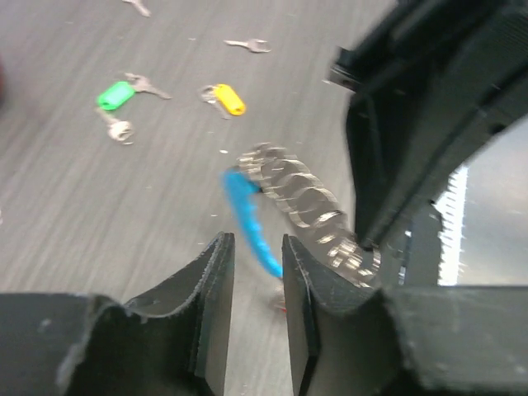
Question: Suppose the camera faces due south. Is the yellow-tagged key @ (x=224, y=92) on the east or west side of the green-tagged key @ (x=121, y=91)?
Answer: West

Question: If a scanner moves across this frame right to left, which of the yellow-tagged key @ (x=224, y=92) or the green-tagged key @ (x=121, y=91) gets scanned earlier?
Answer: The yellow-tagged key

